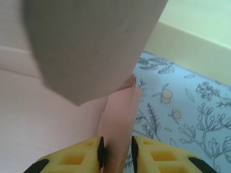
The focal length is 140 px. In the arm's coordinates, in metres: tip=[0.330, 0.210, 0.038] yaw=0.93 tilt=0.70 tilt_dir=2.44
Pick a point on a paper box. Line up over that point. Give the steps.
Paper box: pixel (54, 118)
Spot straight below the gripper: (118, 140)
Offset right in the image ≈ -0.054 m
Offset up in the image ≈ 0.015 m
Image right, in the arm's axes = (cos(yaw), sin(yaw)) = (cos(0.93), sin(0.93)) = (0.598, 0.802)
Image up, in the arm's axes = (-sin(yaw), cos(yaw)) = (-0.802, 0.598)
Move = offset right × image right + offset up × image up = -0.054 × (0.598, 0.802) + 0.015 × (-0.802, 0.598) = (-0.044, -0.034) m
New position = tip + move = (0.330, 0.210) + (-0.044, -0.034) = (0.286, 0.176) m
Length of the move = √((-0.044)² + (-0.034)²) = 0.056 m
Lined up already (within 0.02 m)? 0.056 ≥ 0.02, so no
